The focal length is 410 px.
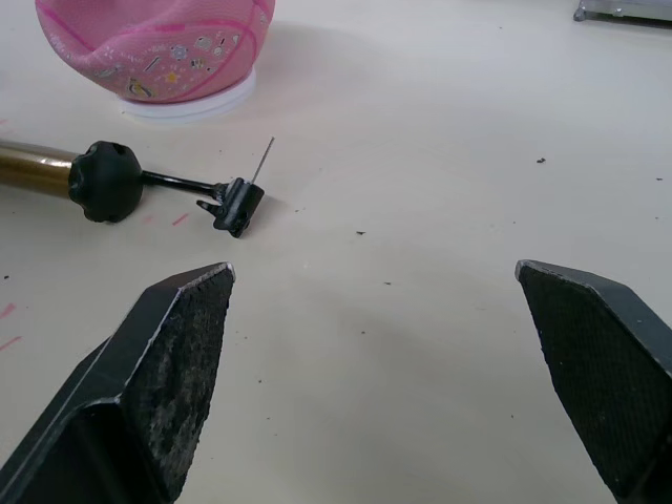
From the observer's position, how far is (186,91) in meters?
0.296

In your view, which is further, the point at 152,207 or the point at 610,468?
the point at 152,207

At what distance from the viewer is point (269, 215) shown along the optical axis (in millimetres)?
229

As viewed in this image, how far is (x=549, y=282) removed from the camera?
0.089 meters

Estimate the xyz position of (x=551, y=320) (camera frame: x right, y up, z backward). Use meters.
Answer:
(0.046, -0.015, -0.088)

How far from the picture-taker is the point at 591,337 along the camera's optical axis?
0.074 meters

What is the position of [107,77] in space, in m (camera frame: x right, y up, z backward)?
(-0.156, 0.118, -0.277)

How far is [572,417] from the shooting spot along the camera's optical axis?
0.262 feet

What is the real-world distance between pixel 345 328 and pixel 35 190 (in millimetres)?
219

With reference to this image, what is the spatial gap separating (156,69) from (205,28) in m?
0.043

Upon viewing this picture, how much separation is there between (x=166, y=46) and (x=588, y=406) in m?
0.288

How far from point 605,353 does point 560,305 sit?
0.016 meters

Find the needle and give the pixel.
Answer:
[263, 160]

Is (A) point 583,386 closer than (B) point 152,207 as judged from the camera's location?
Yes

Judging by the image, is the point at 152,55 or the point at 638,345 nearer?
the point at 638,345

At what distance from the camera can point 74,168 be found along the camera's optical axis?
217 mm

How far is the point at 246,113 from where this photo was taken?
1.037 ft

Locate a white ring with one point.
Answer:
(195,102)

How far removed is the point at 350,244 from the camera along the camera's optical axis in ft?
0.679
